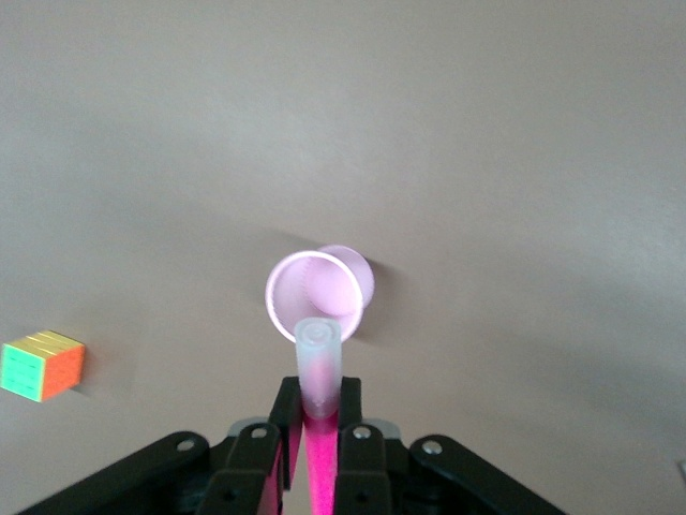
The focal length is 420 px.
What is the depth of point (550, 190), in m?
0.404
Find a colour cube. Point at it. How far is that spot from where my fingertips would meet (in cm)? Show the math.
Where the fingertips would meet: at (319, 419), depth ≈ 16.4 cm
Colour cube: at (44, 366), depth ≈ 49.7 cm
Forward = object depth - fingertip depth = 49.7 - 16.4 = 33.3 cm
Right of the fingertips ≈ -35.4 cm
Down from the fingertips ≈ 6.4 cm
Distance = √(forward² + right² + down²) = √(33.3² + (-35.4)² + 6.4²) = 49.0 cm
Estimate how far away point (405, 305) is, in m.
0.451
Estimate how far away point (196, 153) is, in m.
0.478
